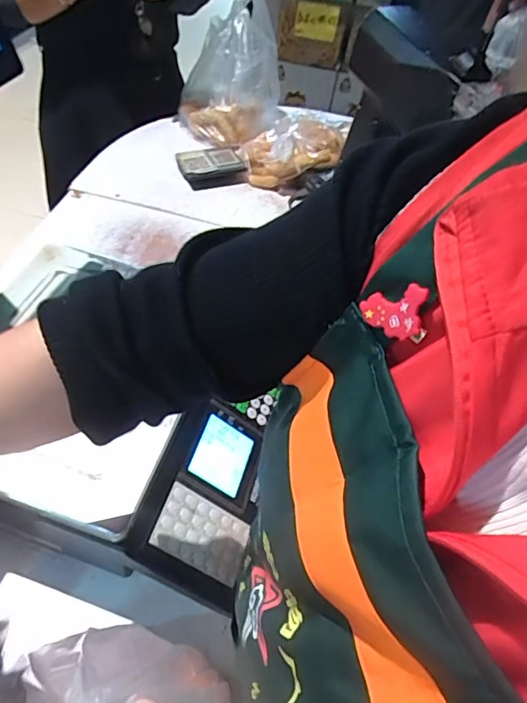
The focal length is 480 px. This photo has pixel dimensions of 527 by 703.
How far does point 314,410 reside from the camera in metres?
0.29

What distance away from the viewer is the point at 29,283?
0.63 m

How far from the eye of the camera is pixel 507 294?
19.9cm

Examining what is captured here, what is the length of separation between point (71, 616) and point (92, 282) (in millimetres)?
597

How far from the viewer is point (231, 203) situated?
3.523 feet

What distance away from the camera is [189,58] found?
1185 millimetres

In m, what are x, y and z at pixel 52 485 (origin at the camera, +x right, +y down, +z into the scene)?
(-0.222, 0.141, 0.494)

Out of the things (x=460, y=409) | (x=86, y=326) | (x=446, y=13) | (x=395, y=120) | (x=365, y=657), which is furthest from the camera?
(x=446, y=13)

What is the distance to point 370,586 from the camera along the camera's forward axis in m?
0.22

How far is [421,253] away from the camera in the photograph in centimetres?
23.3

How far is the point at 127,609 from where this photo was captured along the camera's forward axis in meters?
0.56

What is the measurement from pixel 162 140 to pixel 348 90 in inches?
57.21

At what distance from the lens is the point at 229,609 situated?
0.52m

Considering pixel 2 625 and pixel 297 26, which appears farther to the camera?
pixel 297 26

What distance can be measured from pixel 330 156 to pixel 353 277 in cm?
88.4

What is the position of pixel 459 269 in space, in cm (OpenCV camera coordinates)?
(8.2, -3.5, 20.9)

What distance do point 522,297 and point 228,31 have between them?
1.08m

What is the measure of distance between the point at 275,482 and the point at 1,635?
42.3 centimetres

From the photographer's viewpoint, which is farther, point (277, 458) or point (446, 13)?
point (446, 13)

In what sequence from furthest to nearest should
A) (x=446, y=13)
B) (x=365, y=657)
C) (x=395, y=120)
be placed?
(x=446, y=13) > (x=395, y=120) > (x=365, y=657)

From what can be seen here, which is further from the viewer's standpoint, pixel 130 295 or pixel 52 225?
pixel 52 225

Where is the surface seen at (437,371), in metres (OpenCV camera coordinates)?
(0.079, 0.009, 0.226)

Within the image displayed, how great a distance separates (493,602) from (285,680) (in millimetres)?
162
